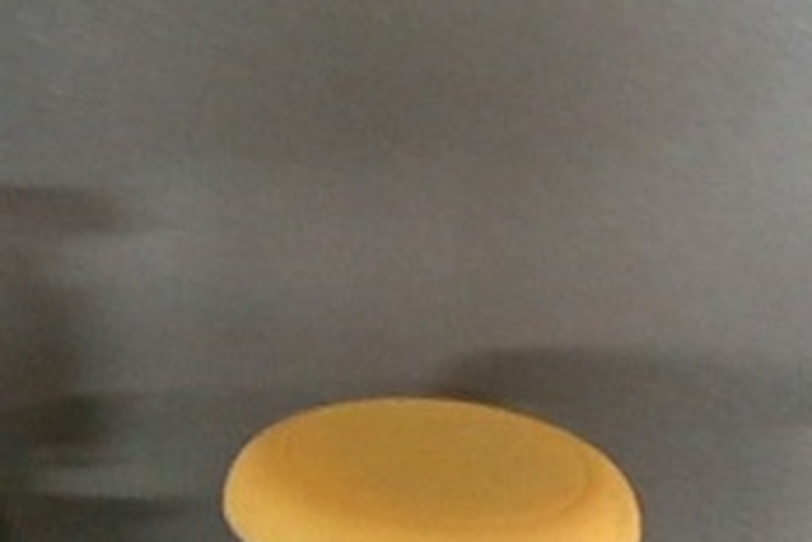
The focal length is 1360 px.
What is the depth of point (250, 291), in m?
0.153
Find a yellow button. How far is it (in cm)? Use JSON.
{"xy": [425, 508], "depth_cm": 11.8}
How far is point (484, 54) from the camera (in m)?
0.145
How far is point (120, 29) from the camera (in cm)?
14.6
